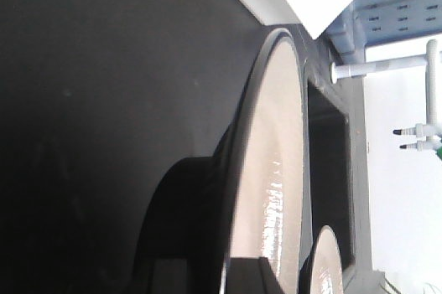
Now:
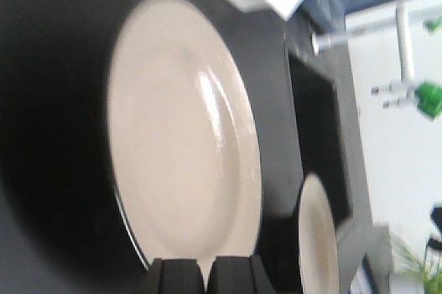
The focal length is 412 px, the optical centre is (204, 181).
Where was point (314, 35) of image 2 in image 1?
[334, 64]
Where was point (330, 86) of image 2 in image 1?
[343, 120]
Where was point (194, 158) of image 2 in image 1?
hidden
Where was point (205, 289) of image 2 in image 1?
on the gripper
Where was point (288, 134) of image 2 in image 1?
hidden
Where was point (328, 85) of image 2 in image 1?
[342, 119]
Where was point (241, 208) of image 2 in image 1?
hidden
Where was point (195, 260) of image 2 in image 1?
on the gripper
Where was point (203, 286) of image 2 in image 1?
on the gripper
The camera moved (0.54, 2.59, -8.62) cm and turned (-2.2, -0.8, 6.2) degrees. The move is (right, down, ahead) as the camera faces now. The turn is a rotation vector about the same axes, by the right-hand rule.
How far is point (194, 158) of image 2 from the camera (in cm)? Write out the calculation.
In image 1: hidden, so can't triangulate
Estimated depth ~ 31.3 cm
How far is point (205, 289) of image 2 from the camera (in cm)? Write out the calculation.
In image 1: it moves with the camera, so can't triangulate
Estimated depth ~ 10.4 cm
